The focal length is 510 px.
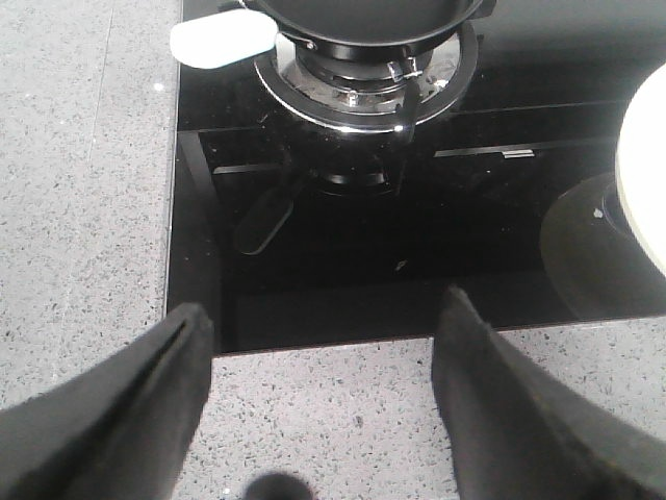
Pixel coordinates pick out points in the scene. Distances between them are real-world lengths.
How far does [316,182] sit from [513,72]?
18.9cm

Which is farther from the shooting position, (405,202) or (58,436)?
(405,202)

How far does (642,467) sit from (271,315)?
0.259 meters

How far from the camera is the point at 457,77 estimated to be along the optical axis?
0.398 meters

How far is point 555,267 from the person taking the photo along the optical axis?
0.327 meters

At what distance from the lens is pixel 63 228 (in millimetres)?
337

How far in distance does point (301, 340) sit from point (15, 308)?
0.570 feet

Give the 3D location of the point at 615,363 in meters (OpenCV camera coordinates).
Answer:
(0.164, 0.079, 0.300)

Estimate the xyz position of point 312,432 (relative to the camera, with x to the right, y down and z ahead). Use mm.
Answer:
(-11, 111, 278)

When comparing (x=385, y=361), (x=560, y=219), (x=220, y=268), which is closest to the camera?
(x=385, y=361)

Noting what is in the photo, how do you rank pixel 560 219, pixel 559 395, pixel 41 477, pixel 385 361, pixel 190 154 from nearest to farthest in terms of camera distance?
pixel 41 477 → pixel 559 395 → pixel 385 361 → pixel 560 219 → pixel 190 154

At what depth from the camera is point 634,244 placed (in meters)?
0.337

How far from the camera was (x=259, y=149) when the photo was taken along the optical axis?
0.370 metres

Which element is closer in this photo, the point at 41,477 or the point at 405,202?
the point at 41,477

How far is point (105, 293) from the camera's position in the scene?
31.6cm

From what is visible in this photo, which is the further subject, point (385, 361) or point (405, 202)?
point (405, 202)

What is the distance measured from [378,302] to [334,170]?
0.103m

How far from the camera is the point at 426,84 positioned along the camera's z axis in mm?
393

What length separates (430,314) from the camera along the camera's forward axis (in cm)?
31.1

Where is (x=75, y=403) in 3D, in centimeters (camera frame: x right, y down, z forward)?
(-3.6, 2.4, 7.1)

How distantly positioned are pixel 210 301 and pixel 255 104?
16.1cm

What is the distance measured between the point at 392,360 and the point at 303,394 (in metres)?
0.055

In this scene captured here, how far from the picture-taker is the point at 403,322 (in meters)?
0.308
